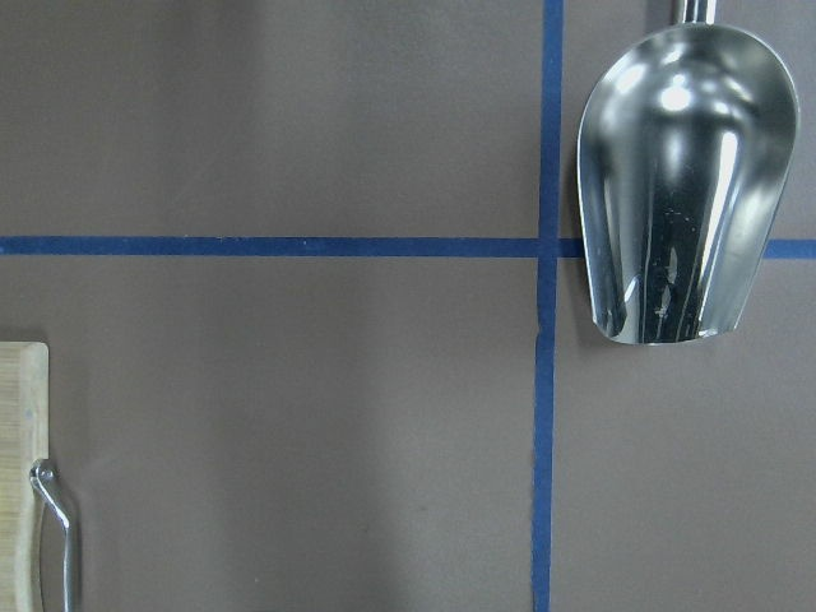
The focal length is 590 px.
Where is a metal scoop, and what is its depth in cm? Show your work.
Pixel: (690, 124)
Edge pixels: (578, 149), (778, 198)
Apparent size = √((778 − 578)² + (198 − 149)²) = 206 px
Real size ≈ 9.4 cm
Depth = focal length × real size ÷ apparent size = 590 × 9.4 ÷ 206 = 26.9 cm
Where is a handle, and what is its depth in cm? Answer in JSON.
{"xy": [43, 472], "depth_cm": 30.6}
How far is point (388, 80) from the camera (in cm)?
30.2
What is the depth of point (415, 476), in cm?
31.2
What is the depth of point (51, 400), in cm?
31.4
